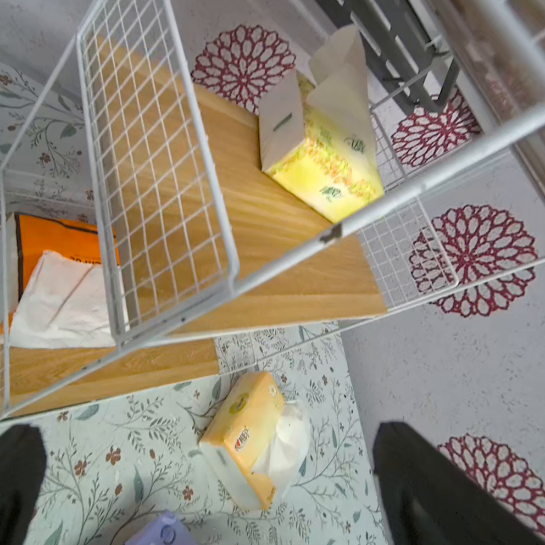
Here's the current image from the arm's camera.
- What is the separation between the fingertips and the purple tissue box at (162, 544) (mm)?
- The fingertips are 327 mm from the purple tissue box.
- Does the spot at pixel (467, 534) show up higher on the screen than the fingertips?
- No.
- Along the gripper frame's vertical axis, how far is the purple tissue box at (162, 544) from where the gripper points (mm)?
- The gripper's vertical error to the purple tissue box at (162, 544), expressed in its own frame, is 300 mm down.
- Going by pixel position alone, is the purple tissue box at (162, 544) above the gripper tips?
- No.
